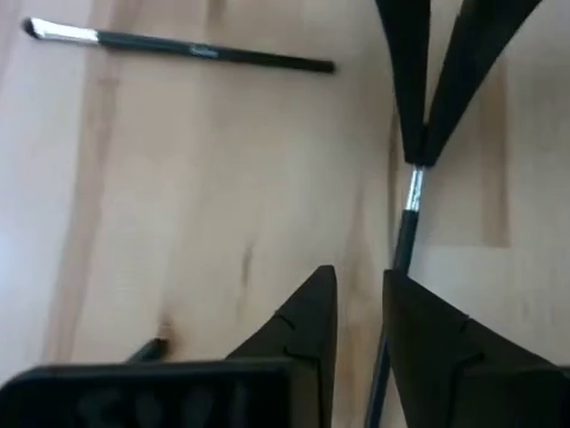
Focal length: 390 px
In the camera picture, the vertical way to aim at the silver ferrule near <49, 30> is up.
The fingertips would draw even with the silver ferrule near <49, 30> after a forward move of 9.4 cm.
Laterally, the silver ferrule near <49, 30> lies away from the gripper tips by 13.7 cm to the left.
